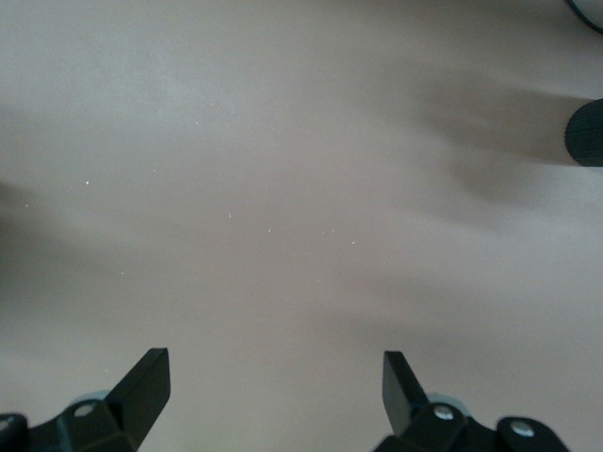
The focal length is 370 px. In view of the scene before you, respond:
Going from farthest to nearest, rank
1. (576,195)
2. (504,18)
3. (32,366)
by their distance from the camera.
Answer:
(32,366) → (576,195) → (504,18)

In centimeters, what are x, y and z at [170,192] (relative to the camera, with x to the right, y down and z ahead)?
(-20.2, -5.3, 54.9)

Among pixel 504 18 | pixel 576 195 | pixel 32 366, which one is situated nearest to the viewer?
pixel 504 18

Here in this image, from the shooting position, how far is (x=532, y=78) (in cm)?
51.8

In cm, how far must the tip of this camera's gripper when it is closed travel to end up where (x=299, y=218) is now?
39.6

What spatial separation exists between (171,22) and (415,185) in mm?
421

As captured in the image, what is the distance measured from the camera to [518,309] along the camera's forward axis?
1.875ft

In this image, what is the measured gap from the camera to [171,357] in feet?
1.940

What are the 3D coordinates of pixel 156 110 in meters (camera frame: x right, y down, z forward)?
(-0.215, -0.171, 0.530)

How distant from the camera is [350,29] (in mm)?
510

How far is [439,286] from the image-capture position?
1.862 feet

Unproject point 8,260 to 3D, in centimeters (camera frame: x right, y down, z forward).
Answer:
(-46.4, 5.2, 56.8)

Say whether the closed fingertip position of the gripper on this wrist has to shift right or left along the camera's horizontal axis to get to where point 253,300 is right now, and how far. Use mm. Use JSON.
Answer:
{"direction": "left", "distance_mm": 68}

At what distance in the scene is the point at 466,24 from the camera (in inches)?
20.00

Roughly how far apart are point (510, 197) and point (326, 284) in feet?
1.009

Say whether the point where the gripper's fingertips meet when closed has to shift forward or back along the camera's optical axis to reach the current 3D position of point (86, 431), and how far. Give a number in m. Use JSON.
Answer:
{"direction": "back", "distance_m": 0.066}

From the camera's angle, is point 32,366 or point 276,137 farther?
point 32,366

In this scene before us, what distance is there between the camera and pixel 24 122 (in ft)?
1.753

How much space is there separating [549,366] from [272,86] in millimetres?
621

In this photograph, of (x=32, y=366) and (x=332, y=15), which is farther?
(x=32, y=366)

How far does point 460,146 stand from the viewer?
534 mm

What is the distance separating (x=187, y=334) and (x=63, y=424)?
512 mm

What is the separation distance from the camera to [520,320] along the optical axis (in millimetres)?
574

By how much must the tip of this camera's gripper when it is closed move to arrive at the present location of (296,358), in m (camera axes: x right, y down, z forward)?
(-0.001, 0.152, 0.425)

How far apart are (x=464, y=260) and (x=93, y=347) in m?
0.609

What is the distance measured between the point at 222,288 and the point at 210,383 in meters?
0.166
